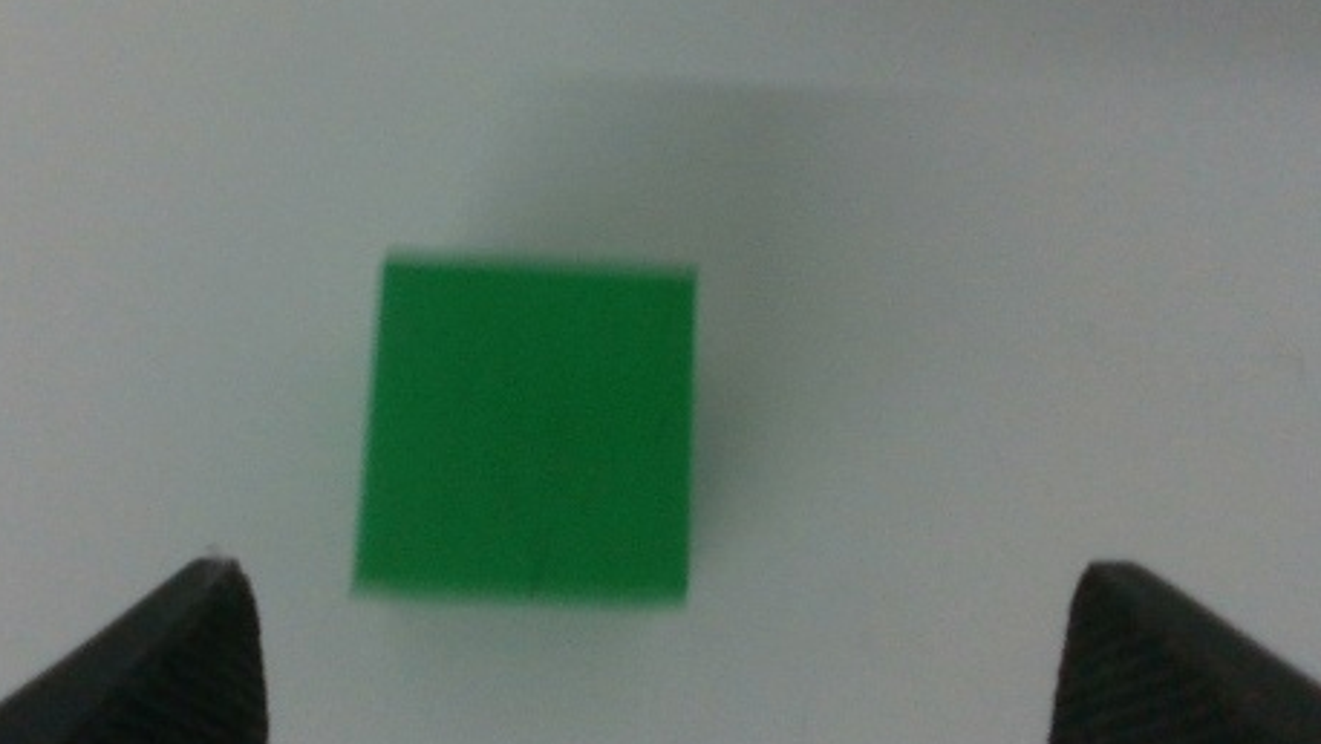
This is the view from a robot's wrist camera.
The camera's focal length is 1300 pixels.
Determine whether the small matte green cube is narrower than 3.8 centimeters. Answer in JSON.
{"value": false}
